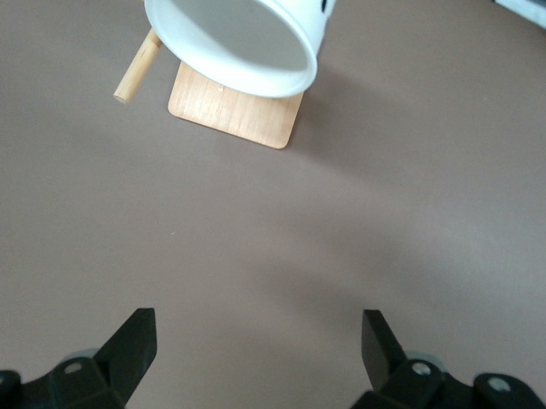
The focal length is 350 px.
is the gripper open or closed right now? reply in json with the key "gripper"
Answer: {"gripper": "open"}
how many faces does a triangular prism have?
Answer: a triangular prism has five faces.
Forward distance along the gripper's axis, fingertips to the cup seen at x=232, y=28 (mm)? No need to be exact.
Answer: 63 mm
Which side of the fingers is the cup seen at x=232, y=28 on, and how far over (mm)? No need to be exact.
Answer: Left by 19 mm
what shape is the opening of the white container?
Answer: round
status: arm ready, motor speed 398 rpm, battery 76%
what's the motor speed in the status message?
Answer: 398 rpm
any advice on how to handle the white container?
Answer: grip it gently by the rim or sides and keep it steady so it doesn't tip over.
